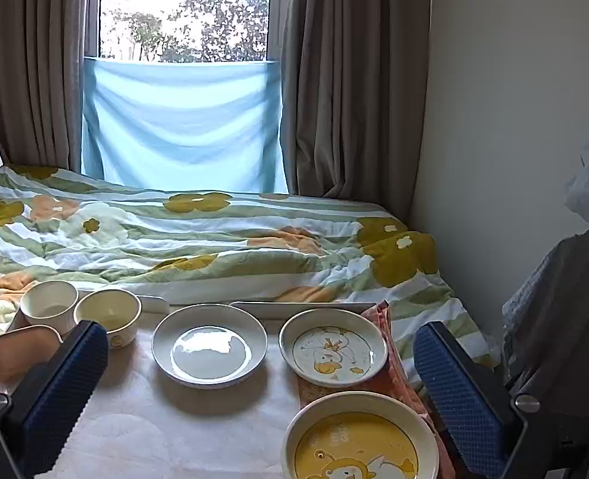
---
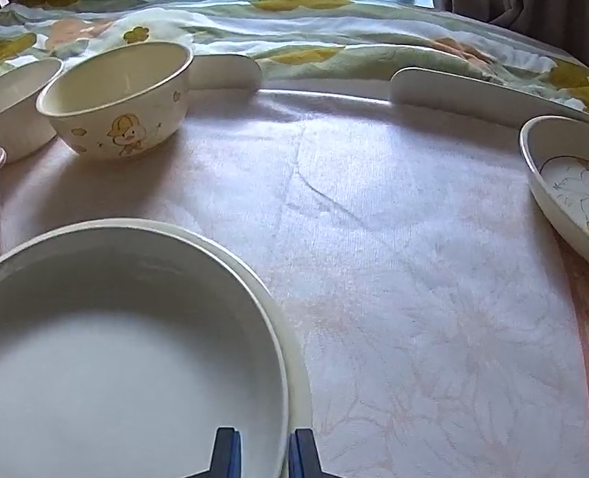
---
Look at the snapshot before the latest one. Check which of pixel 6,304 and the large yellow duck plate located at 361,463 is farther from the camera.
Pixel 6,304
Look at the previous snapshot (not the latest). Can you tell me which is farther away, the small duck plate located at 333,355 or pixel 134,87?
Pixel 134,87
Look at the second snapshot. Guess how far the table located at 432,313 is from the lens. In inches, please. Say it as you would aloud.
Eight inches
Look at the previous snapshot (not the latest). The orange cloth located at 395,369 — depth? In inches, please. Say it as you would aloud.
Twenty-one inches
